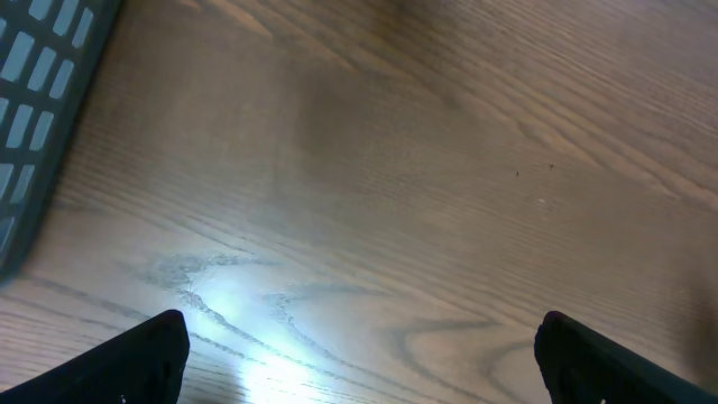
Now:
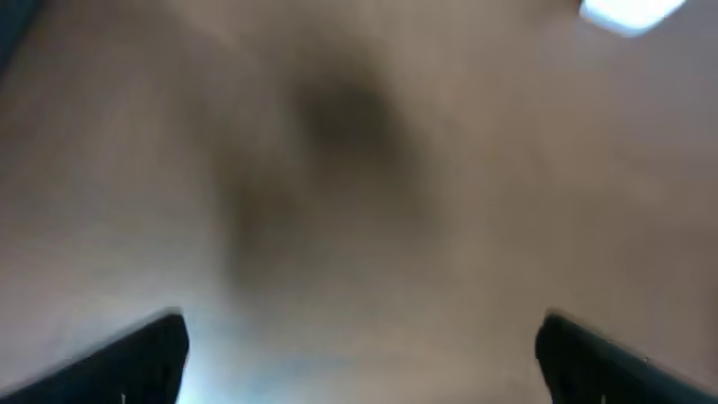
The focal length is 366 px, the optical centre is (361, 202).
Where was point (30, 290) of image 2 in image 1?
[128, 235]
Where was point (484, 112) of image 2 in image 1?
[479, 96]
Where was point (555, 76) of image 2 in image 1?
[556, 59]
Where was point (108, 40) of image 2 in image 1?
[164, 44]
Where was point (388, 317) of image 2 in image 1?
[381, 266]
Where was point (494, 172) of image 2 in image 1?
[482, 151]
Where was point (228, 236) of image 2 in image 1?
[259, 201]
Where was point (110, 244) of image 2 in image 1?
[176, 205]
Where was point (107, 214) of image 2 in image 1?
[173, 184]
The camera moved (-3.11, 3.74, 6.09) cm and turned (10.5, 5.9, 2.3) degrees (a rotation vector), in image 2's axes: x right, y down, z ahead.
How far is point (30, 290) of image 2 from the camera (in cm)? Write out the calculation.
Match in image 1: (128, 235)
Lens distortion: small
With the camera's turn undone = (128, 235) rotated by (-10.5, -5.9, -2.3) degrees = (64, 321)
Parallax in x = 64 - 30 = 34 px
Pixels from centre = 64 - 361 = -297 px
Depth = (focal length * move right - pixels from centre * move ahead) / parallax = (366 * (-3.11) - (-297) * 6.09) / 34 = (-1138.26 - (-1808.73)) / 34 = 670.47 / 34 = 19.7 cm
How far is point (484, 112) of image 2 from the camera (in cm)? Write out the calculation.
Match in image 1: (479, 96)
Lens distortion: small
With the camera's turn undone = (479, 96) rotated by (-10.5, -5.9, -2.3) degrees = (432, 164)
Parallax in x = 432 - 484 = -52 px
Pixels from centre = 432 - 361 = 71 px
Depth = (focal length * move right - pixels from centre * move ahead) / parallax = (366 * (-3.11) - 71 * 6.09) / (-52) = (-1138.26 - 432.39) / (-52) = -1570.65 / (-52) = 30.2 cm
